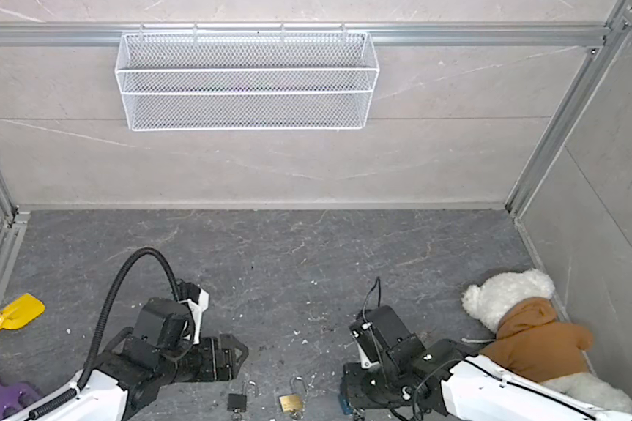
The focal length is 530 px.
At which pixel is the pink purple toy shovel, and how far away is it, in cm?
(1, 394), 94.0 cm
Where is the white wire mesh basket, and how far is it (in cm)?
(162, 89), 95.6 cm
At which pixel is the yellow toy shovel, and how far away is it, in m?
(28, 307), 1.055 m
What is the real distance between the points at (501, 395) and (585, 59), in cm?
76.7
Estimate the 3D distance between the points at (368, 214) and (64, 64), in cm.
71.1
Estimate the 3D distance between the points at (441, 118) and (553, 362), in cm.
51.1
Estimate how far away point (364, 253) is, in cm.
115.1
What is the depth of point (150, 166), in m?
1.188
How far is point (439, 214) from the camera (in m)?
1.225
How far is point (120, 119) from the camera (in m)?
0.941
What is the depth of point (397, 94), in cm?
104.9
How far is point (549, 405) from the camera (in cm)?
51.6
